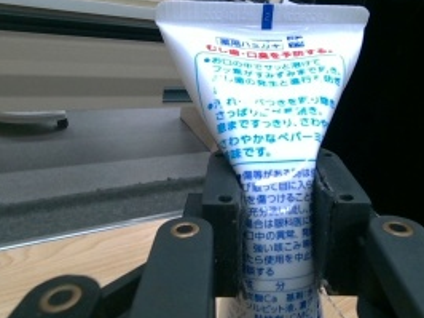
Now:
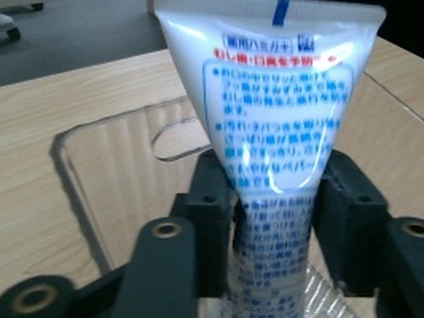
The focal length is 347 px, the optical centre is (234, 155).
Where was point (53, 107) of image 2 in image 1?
[125, 257]
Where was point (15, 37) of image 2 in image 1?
[63, 126]
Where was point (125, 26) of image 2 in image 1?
[158, 128]
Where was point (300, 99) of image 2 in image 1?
moved
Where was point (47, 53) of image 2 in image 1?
[86, 144]
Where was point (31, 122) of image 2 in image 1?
[110, 268]
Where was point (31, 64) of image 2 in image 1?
[71, 152]
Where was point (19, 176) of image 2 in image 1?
out of view
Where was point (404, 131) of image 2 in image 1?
hidden
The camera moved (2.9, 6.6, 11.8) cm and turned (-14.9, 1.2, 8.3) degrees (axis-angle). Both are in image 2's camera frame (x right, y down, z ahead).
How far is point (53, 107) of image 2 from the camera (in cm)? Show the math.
In image 1: (125, 257)
Lens distortion: small
Corrected for the turn = (125, 257) rotated by (14.9, -1.2, -8.3) degrees = (131, 179)
Disparity in x = 131 - 53 = 78 px
Pixels from centre = 131 - 234 = -103 px
Depth = (focal length * move right - pixels from centre * move ahead) / disparity = (347 * 2.9 - (-103) * 11.8) / 78 = (1006.3 - (-1215.4)) / 78 = 2221.7 / 78 = 28.5 cm
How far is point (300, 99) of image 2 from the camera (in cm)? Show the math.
In image 1: it moved, so can't triangulate
Depth by eye ≈ 8.6 cm
